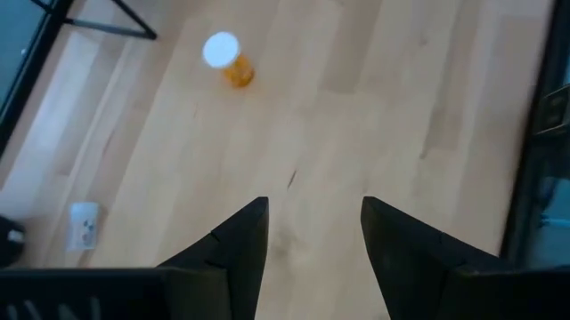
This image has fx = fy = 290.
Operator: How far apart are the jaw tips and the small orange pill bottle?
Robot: 28.4 cm.
